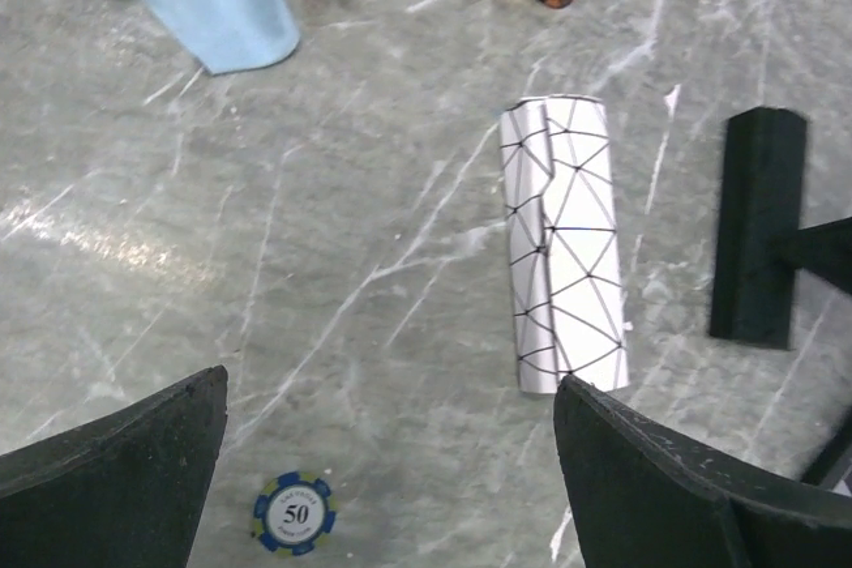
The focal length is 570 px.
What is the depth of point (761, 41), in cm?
42.5
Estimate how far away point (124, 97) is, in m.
0.253
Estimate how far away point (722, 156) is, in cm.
40.2
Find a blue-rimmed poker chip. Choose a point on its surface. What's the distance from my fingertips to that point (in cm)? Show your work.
Where the fingertips would meet: pixel (388, 383), depth ≈ 14.9 cm
Blue-rimmed poker chip: pixel (295, 513), depth ≈ 27.1 cm
Ahead = object depth − fingertip depth = 27.1 − 14.9 = 12.2 cm
Right of the fingertips ≈ -5.0 cm
Down from the fingertips ≈ 7.7 cm
Straight-line distance = √(ahead² + right² + down²) = √(12.2² + (-5.0)² + 7.7²) = 15.3 cm
